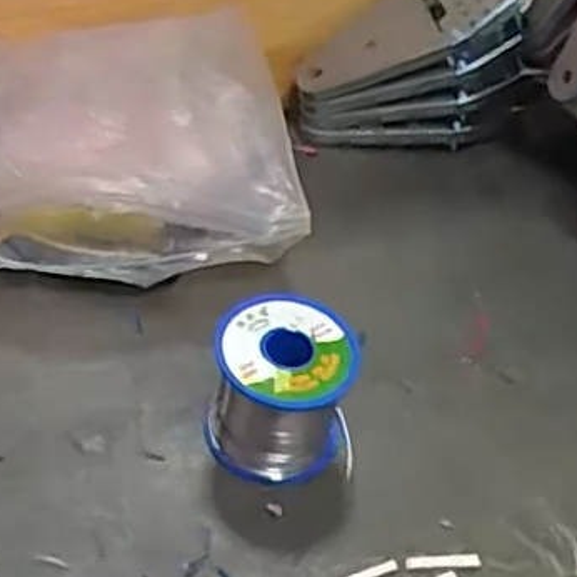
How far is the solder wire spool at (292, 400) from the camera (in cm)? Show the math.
Edge pixels: (283, 294), (283, 484)
Actual size ≈ 9.0 cm
Size in pixels = 484 - 294 = 190 px
Focal length ≈ 950 px
Depth = focal length * actual size / size in pixels = 950 * 9.0 / 190 = 45.0 cm
